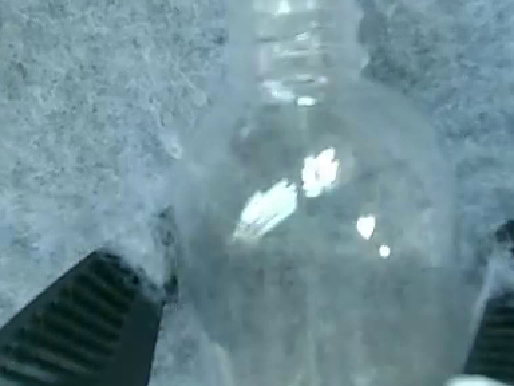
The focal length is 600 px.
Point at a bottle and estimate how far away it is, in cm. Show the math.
Position in the image: (321, 286)
Edges: (182, 237), (453, 205)
Size in pixels = sqrt((453 - 182)^2 + (237 - 205)^2) = 273 px
Actual size: about 4.9 cm
Distance = focal length * actual size / size in pixels = 600 * 4.9 / 273 = 10.8 cm
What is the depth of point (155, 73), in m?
0.109
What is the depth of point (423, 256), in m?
0.107
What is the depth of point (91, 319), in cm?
9.8
